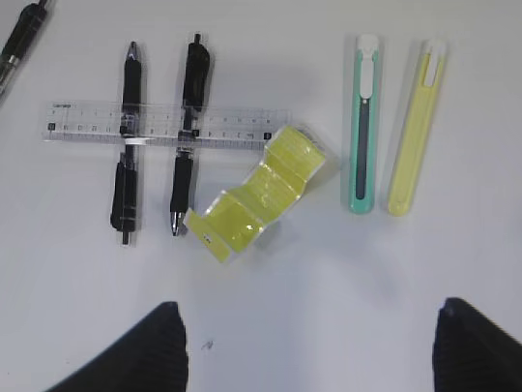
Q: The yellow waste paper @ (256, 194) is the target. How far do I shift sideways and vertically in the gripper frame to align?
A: left: 3.1 centimetres, down: 5.1 centimetres
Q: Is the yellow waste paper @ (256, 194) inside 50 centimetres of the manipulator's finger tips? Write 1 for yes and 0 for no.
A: 1
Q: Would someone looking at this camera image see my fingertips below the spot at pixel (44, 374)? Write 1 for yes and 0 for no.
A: 0
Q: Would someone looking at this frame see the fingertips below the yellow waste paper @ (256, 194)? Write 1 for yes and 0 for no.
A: 1
